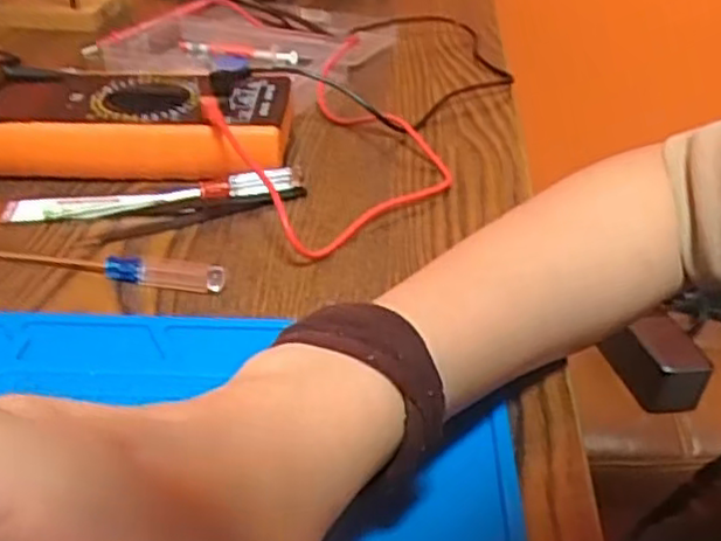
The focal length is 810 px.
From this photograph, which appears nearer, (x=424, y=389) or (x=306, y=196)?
(x=424, y=389)

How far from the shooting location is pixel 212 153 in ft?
1.36

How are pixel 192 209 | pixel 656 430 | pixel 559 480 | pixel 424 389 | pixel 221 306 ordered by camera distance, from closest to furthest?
pixel 424 389 → pixel 559 480 → pixel 221 306 → pixel 192 209 → pixel 656 430

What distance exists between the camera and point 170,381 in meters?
0.30

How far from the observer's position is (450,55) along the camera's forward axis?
627 mm

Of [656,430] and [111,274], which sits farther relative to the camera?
[656,430]

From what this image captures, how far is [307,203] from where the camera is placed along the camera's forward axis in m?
0.41

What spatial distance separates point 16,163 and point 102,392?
0.18 metres

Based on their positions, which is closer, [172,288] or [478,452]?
[478,452]

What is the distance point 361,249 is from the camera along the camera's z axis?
374mm

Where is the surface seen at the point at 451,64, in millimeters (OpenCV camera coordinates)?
(68, -154, 609)

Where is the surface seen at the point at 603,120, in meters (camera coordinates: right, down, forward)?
(0.130, -0.080, 0.435)

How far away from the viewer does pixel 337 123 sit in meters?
0.50

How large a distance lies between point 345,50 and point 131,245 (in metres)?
0.25

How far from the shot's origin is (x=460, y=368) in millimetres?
244

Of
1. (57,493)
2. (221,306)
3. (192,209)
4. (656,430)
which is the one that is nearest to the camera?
(57,493)

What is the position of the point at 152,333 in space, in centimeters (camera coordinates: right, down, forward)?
(-8.2, 2.5, 32.1)

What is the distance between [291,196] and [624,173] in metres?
0.16

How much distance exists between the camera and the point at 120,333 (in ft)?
1.05

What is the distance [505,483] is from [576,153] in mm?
269

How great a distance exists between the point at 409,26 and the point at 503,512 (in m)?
0.46

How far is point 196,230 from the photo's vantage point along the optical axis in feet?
1.29

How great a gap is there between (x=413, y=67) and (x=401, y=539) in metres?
0.43
